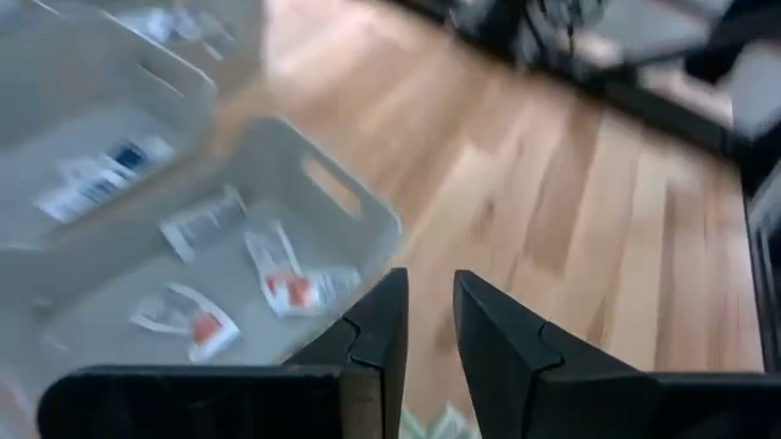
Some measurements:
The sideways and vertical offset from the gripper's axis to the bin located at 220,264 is 0.134 m to the left and 0.068 m down.
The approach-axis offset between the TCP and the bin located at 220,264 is 0.157 m.
